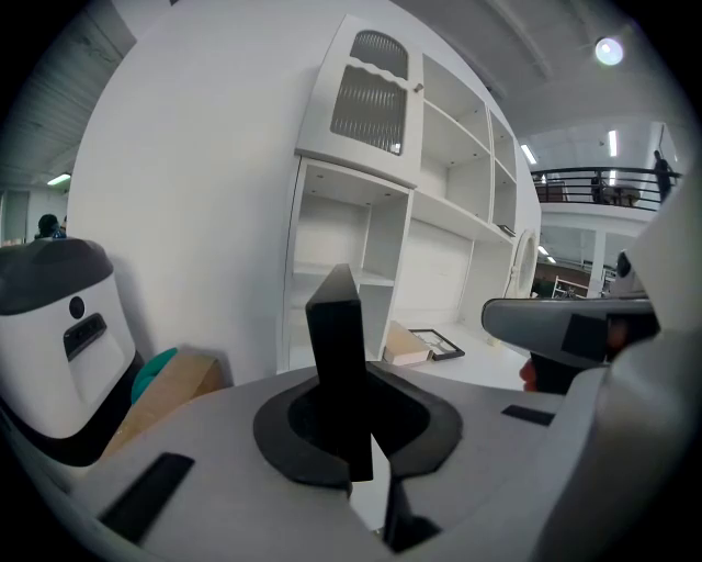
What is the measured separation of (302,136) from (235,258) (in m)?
0.430

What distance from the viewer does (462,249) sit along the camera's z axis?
84.2 centimetres

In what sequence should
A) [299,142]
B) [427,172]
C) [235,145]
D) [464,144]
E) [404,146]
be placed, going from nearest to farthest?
1. [299,142]
2. [404,146]
3. [235,145]
4. [464,144]
5. [427,172]

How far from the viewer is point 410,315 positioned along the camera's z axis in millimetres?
788

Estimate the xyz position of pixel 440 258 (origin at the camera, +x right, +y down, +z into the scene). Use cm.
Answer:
(45.7, -11.5, 79.2)

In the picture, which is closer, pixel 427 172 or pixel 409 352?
pixel 409 352

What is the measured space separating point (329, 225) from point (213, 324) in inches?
22.56

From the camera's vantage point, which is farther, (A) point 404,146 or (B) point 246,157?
(B) point 246,157

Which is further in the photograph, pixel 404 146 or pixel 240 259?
pixel 240 259

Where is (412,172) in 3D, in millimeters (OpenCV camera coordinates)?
(153, -271, 358)

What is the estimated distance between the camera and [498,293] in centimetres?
70.5

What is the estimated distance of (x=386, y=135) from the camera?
12.49 inches

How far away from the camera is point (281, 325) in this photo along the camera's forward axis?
0.356m

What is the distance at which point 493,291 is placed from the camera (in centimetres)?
73.5

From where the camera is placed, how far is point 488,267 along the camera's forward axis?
2.510ft

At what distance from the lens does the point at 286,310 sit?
0.353 metres

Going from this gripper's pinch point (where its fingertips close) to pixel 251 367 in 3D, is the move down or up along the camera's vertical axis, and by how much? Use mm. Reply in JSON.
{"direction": "down", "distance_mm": 307}

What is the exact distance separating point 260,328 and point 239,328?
0.081 meters

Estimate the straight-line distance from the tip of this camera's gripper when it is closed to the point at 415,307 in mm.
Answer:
764

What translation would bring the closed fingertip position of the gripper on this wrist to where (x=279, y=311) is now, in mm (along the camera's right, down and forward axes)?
(-169, 14, 238)

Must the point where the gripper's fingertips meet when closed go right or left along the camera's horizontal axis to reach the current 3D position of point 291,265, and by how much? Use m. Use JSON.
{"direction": "left", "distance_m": 0.136}

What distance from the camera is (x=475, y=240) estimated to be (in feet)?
2.759

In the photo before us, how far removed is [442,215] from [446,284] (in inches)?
17.52

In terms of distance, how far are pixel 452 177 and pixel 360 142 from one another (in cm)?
62.6

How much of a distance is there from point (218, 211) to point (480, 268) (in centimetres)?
125.1

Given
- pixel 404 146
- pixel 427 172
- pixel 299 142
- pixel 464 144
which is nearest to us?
pixel 299 142

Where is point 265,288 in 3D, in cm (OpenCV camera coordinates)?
(-30.1, 2.6, 54.3)
